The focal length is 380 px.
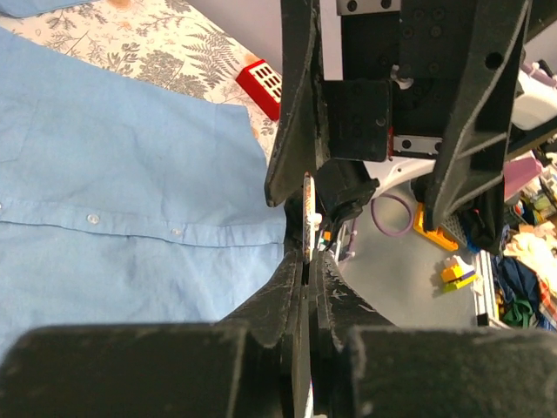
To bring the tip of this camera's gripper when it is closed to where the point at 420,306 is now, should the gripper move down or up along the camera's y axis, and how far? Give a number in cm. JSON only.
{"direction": "down", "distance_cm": 16.0}

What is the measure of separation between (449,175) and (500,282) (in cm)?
113.8

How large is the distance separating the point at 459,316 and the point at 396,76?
0.655 metres

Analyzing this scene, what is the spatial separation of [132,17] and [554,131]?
2.072 ft

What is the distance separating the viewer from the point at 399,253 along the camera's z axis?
697 mm

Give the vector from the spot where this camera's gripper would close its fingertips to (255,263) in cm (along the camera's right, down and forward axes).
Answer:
(-4.3, 5.3, 36.0)

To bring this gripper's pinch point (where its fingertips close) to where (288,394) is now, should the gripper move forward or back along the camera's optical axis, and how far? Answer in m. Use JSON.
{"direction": "back", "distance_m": 0.091}

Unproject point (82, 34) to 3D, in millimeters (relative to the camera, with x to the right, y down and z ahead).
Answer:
(-265, -237, 537)

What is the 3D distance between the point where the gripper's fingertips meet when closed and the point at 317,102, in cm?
10.5

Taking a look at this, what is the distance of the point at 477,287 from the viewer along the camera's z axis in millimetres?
792

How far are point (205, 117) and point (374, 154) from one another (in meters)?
0.406

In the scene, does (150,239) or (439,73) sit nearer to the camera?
(439,73)

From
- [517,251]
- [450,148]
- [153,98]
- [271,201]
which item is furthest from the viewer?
[517,251]

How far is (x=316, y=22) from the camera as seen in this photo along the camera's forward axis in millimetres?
202

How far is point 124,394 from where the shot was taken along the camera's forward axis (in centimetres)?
3.1

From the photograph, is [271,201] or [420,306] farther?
[420,306]

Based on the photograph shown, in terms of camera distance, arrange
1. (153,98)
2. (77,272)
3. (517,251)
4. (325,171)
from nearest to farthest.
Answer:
(77,272), (325,171), (153,98), (517,251)

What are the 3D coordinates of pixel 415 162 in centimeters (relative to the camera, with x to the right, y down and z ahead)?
(18.3, -6.2, 48.5)

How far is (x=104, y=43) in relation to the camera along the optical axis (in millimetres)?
547

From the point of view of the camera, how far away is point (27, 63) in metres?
0.472

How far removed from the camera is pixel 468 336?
0.101ft

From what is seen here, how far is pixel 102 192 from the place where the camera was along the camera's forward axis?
446 millimetres

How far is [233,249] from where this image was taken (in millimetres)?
501

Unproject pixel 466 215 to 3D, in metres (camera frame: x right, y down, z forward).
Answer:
(0.438, 0.015, 0.832)

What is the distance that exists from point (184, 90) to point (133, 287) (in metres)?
0.320

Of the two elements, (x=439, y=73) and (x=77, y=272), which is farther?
(x=77, y=272)

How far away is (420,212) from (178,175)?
51.6cm
